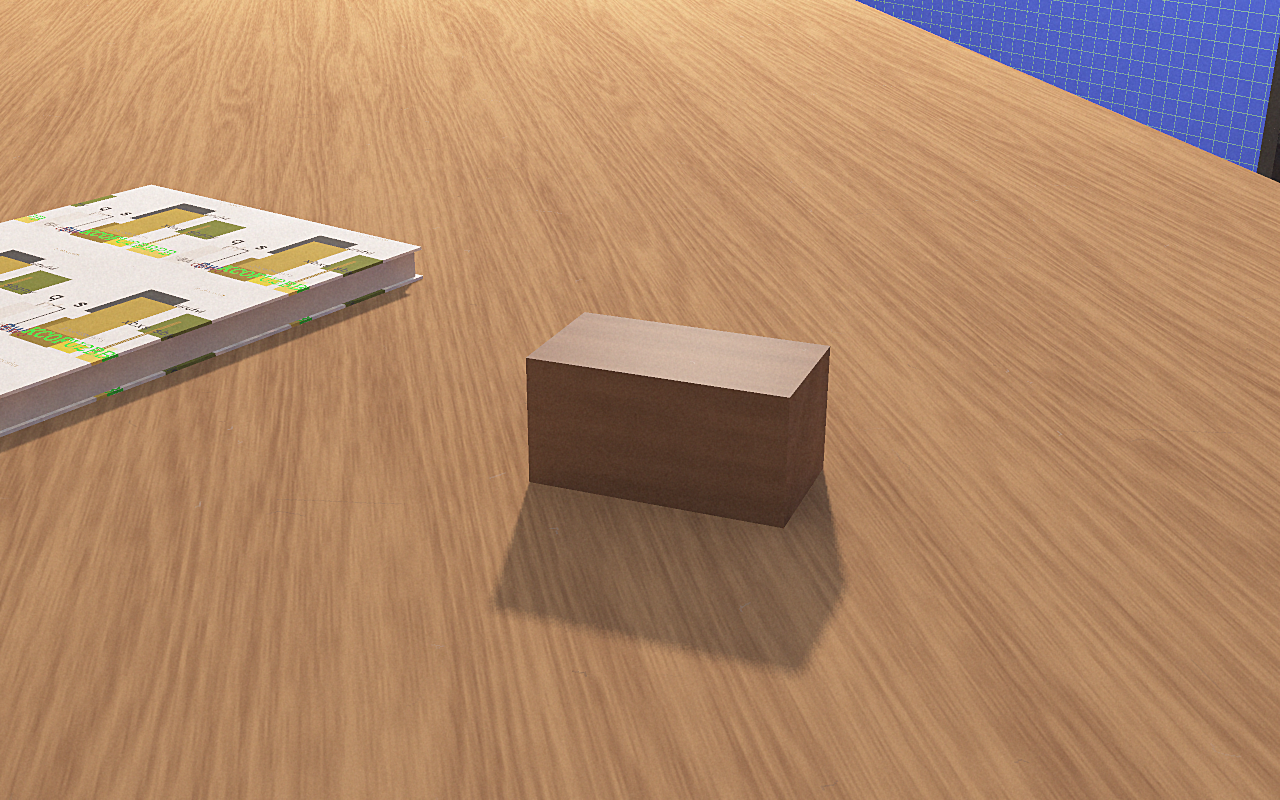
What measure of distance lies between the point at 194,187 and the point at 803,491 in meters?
0.364

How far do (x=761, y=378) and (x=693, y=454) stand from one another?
0.93 inches

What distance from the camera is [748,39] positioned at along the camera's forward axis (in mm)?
967

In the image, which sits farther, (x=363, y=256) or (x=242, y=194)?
(x=242, y=194)

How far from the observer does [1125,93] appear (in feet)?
9.391

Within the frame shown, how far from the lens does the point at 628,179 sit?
0.635 metres

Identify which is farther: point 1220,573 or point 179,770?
point 1220,573

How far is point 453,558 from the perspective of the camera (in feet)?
1.081

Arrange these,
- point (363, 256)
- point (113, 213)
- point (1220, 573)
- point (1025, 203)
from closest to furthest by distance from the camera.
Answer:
point (1220, 573)
point (363, 256)
point (113, 213)
point (1025, 203)

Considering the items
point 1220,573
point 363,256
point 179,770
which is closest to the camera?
point 179,770

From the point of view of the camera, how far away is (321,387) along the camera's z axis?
0.420 m

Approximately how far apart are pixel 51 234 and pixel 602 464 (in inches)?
10.42

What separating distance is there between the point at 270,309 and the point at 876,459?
196 millimetres

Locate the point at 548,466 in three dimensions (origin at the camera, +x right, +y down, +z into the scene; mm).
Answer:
(-22, 16, 361)

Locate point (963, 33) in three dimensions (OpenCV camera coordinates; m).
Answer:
(0.686, -0.777, 3.160)

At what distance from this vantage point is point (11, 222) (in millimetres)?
531

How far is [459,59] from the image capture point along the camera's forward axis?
89.6cm

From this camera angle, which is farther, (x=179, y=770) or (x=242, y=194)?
(x=242, y=194)

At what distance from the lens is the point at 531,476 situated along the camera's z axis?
14.33 inches

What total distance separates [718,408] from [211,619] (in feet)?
0.389

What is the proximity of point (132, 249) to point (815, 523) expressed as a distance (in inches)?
10.82

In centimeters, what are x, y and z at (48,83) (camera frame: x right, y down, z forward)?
(-32.7, -17.5, 82.3)

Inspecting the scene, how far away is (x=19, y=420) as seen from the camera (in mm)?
393
